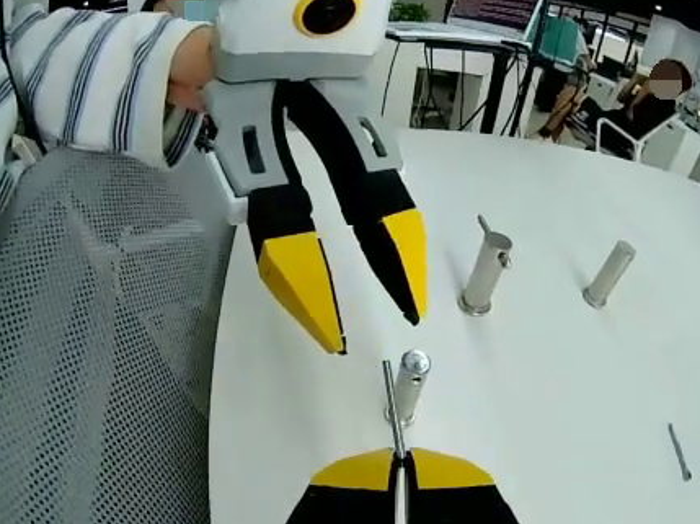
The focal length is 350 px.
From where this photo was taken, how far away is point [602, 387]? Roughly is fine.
About 7 in from the camera.
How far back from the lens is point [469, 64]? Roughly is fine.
It's roughly 66 in from the lens.
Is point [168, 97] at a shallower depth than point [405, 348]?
yes
